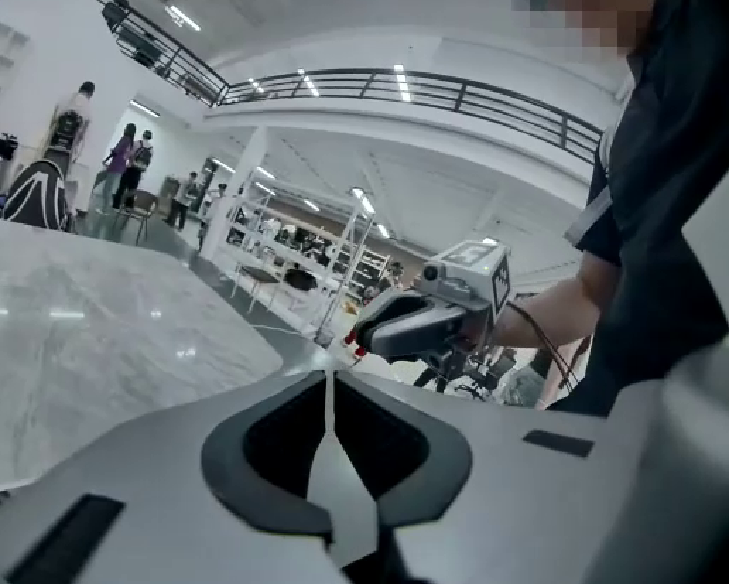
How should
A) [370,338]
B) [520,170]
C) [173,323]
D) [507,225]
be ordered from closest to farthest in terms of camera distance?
[370,338]
[173,323]
[520,170]
[507,225]

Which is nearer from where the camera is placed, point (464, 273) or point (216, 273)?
point (464, 273)

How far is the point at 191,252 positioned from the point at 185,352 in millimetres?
3733

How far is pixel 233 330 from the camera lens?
1.406 ft

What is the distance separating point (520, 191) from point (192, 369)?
266.7 centimetres

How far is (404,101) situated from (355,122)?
29.20 inches

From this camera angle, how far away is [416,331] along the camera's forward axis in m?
0.201

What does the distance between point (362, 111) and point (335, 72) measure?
1.383 meters

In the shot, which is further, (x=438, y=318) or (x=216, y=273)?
(x=216, y=273)

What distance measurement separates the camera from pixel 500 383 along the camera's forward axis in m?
3.420

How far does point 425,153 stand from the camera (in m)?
1.938

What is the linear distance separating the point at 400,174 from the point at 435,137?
1.440 meters

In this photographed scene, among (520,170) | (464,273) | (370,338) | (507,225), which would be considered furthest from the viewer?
(507,225)

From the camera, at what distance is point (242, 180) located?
2682 mm

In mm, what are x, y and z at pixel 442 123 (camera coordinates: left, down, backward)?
(-837, -1623, -1712)

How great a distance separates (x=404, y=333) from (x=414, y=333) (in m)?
0.011

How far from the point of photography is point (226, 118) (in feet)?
8.925

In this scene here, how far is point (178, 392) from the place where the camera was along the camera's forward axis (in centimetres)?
21.4

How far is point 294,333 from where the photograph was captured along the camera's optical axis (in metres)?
2.263

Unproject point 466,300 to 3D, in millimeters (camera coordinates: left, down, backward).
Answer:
(-112, 11, -229)

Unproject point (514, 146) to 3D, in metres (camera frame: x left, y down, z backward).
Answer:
(-1.464, -1.293, -1.557)

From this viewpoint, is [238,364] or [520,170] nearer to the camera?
[238,364]

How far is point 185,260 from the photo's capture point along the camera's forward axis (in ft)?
7.857
